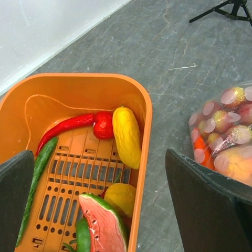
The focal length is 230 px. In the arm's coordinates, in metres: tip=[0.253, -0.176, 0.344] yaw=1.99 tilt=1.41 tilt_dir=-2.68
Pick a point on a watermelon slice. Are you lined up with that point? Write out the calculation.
Watermelon slice: pixel (104, 223)
Where the gripper would land if lowered straight down: (140, 220)
Offset right in the picture ≈ -0.045 m
Offset up in the picture ≈ -0.016 m
Picture right, in the arm's axes = (cos(yaw), sin(yaw)) = (cos(1.99), sin(1.99)) = (-0.407, 0.913)
Picture up, in the arm's axes = (-sin(yaw), cos(yaw)) = (-0.913, -0.407)
Move = offset right × picture right + offset up × picture up = -0.045 × (-0.407, 0.913) + (-0.016) × (-0.913, -0.407) = (0.033, -0.035) m
Target = tip + move = (0.253, -0.176) + (0.033, -0.035) = (0.286, -0.211) m
Distance to move = √(0.033² + (-0.035)²) = 0.048 m
Lined up (within 0.02 m)? 0.048 ≥ 0.02, so no
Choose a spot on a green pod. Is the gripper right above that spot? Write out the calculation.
Green pod: pixel (42, 161)
Where the gripper would land if lowered straight down: (140, 220)
Offset right in the picture ≈ -0.191 m
Offset up in the picture ≈ 0.116 m
Picture right, in the arm's axes = (cos(yaw), sin(yaw)) = (cos(1.99), sin(1.99)) = (-0.407, 0.913)
Picture up, in the arm's axes = (-sin(yaw), cos(yaw)) = (-0.913, -0.407)
Move = offset right × picture right + offset up × picture up = -0.191 × (-0.407, 0.913) + 0.116 × (-0.913, -0.407) = (-0.028, -0.222) m
Target = tip + move = (0.253, -0.176) + (-0.028, -0.222) = (0.225, -0.398) m
Distance to move = √((-0.028)² + (-0.222)²) = 0.224 m
Lined up (within 0.02 m)? 0.224 ≥ 0.02, so no
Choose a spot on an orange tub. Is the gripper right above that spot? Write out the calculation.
Orange tub: pixel (85, 78)
Where the gripper would land if lowered straight down: (140, 220)
Offset right in the picture ≈ -0.063 m
Offset up in the picture ≈ 0.217 m
Picture right, in the arm's axes = (cos(yaw), sin(yaw)) = (cos(1.99), sin(1.99)) = (-0.407, 0.913)
Picture up, in the arm's axes = (-sin(yaw), cos(yaw)) = (-0.913, -0.407)
Move = offset right × picture right + offset up × picture up = -0.063 × (-0.407, 0.913) + 0.217 × (-0.913, -0.407) = (-0.172, -0.146) m
Target = tip + move = (0.253, -0.176) + (-0.172, -0.146) = (0.081, -0.322) m
Distance to move = √((-0.172)² + (-0.146)²) = 0.226 m
Lined up (within 0.02 m)? 0.226 ≥ 0.02, so no
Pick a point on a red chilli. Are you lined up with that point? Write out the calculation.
Red chilli: pixel (67, 126)
Where the gripper would land if lowered straight down: (140, 220)
Offset right in the picture ≈ -0.139 m
Offset up in the picture ≈ 0.194 m
Picture right, in the arm's axes = (cos(yaw), sin(yaw)) = (cos(1.99), sin(1.99)) = (-0.407, 0.913)
Picture up, in the arm's axes = (-sin(yaw), cos(yaw)) = (-0.913, -0.407)
Move = offset right × picture right + offset up × picture up = -0.139 × (-0.407, 0.913) + 0.194 × (-0.913, -0.407) = (-0.121, -0.206) m
Target = tip + move = (0.253, -0.176) + (-0.121, -0.206) = (0.132, -0.382) m
Distance to move = √((-0.121)² + (-0.206)²) = 0.239 m
Lined up (within 0.02 m)? 0.239 ≥ 0.02, so no
